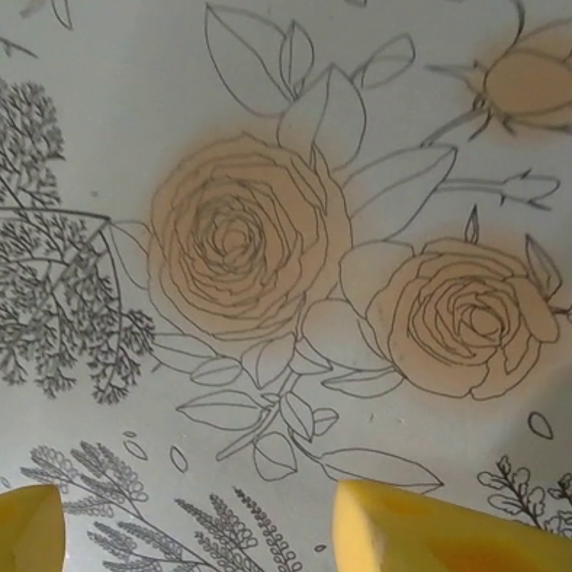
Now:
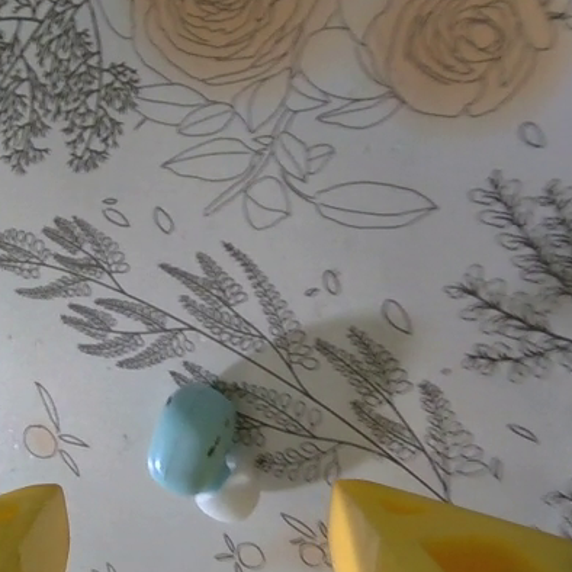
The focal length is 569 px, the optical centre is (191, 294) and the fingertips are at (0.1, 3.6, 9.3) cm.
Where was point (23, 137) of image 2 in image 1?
[54, 365]
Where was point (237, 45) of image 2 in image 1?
[244, 306]
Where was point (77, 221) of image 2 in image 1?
[101, 448]
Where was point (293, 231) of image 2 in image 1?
[301, 487]
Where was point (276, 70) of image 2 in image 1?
[281, 333]
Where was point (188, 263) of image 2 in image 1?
[201, 502]
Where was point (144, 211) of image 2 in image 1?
[161, 448]
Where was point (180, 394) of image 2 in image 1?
out of view
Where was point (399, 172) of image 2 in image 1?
[404, 444]
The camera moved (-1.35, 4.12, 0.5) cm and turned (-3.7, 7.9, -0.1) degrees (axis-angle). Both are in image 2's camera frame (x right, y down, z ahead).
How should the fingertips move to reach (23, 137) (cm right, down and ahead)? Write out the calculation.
In image 1: (54, 365)
Lens distortion: small
With the camera's turn undone = (54, 365) rotated by (3.7, -7.9, 0.1) degrees = (-31, 330)
Shift in y = 330 − 137 = 193 px
Pixels from centre = 330 − 294 = 36 px
Depth = (focal length × move down − pixels from centre × move ahead) ÷ shift = (569 × 4.12 − 36 × 0.5) ÷ 193 = (2344.28 − 18) ÷ 193 = 2326.28 ÷ 193 = 12.1 cm
Right of the camera = (x − centre x) × depth ÷ focal length = (23 − 191) × 12.1 ÷ 569 = -3.6 cm
Down from the camera = (y − centre y) × depth ÷ focal length = (137 − 294) × 12.1 ÷ 569 = -3.3 cm
From the fingertips = (right, down, depth) − fingertips = (-3.6, -3.3, 12.1) − (0.1, 3.6, 9.3) = (-3.7, -6.9, 2.8) cm
Would the fingertips close on that exact spot? no
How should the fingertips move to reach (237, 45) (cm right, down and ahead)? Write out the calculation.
In image 1: (244, 306)
Lens distortion: small
With the camera's turn undone = (244, 306) rotated by (3.7, -7.9, 0.1) degrees = (165, 269)
Shift in y = 269 − 45 = 224 px
Pixels from centre = 269 − 294 = -25 px
Depth = (focal length × move down − pixels from centre × move ahead) ÷ shift = (569 × 4.12 − (-25) × 0.5) ÷ 224 = (2344.28 − (-12.5)) ÷ 224 = 2356.78 ÷ 224 = 10.5 cm
Right of the camera = (x − centre x) × depth ÷ focal length = (237 − 191) × 10.5 ÷ 569 = 0.8 cm
Down from the camera = (y − centre y) × depth ÷ focal length = (45 − 294) × 10.5 ÷ 569 = -4.6 cm
From the fingertips = (right, down, depth) − fingertips = (0.8, -4.6, 10.5) − (0.1, 3.6, 9.3) = (0.7, -8.2, 1.2) cm
Would the fingertips close on that exact spot? no
